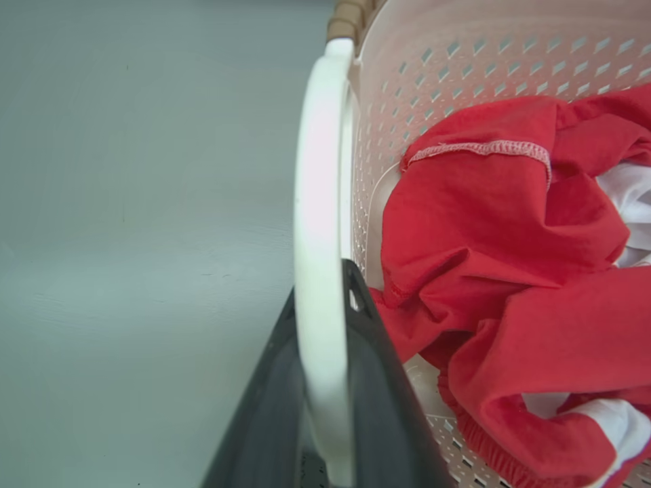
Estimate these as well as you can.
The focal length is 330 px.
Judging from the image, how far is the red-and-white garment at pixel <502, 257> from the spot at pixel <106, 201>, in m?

0.398 m

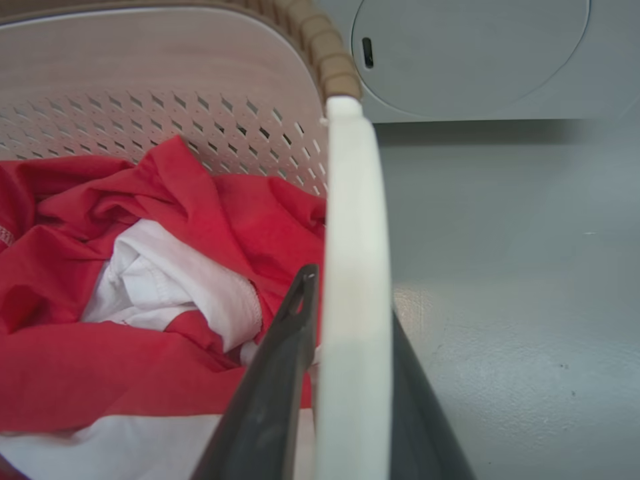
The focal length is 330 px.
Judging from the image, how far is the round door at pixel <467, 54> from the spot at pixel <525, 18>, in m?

0.033 m

